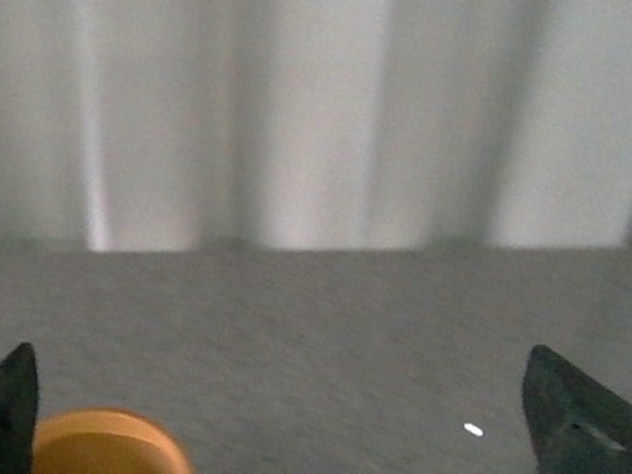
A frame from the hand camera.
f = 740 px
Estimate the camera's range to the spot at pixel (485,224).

around 0.640 m

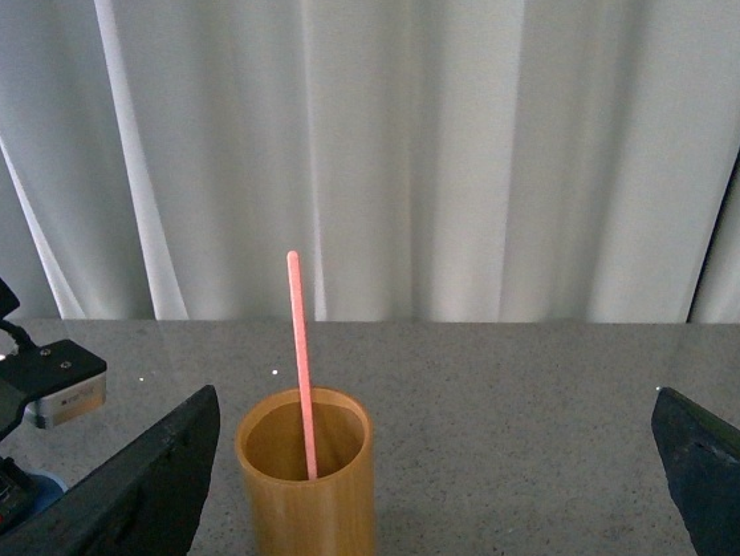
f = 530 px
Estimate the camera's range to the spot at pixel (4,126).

around 0.530 m

